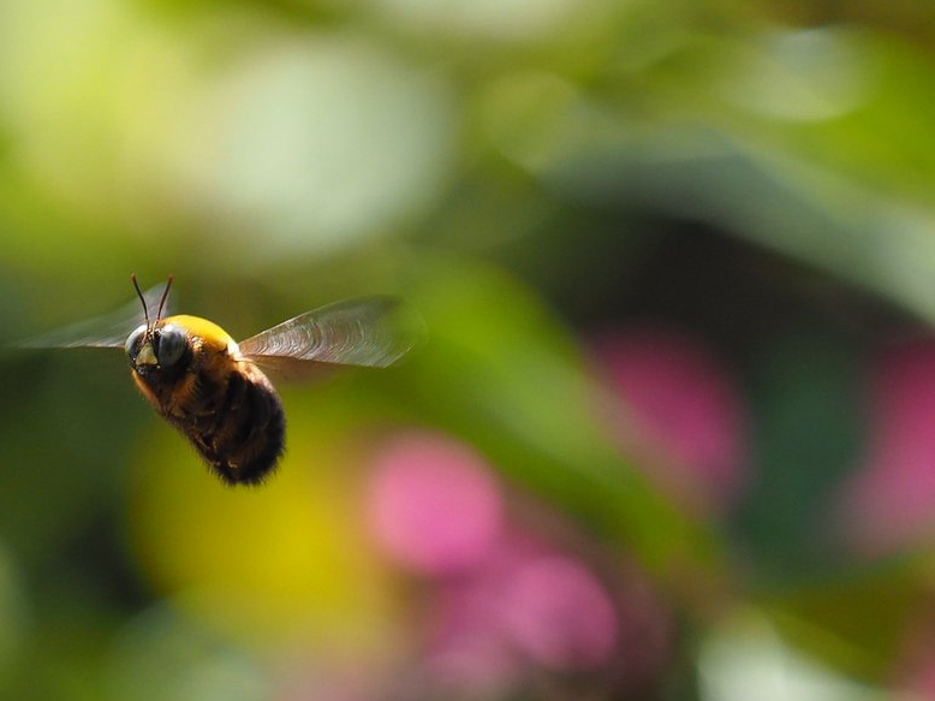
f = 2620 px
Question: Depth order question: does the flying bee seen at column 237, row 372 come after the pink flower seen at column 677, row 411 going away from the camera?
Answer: No.

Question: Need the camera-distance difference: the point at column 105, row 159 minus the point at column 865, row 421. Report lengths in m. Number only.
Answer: 0.072

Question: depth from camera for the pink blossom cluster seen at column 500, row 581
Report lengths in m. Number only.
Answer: 0.302

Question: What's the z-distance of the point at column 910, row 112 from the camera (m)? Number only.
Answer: 0.256

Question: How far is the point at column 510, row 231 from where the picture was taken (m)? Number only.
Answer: 0.344

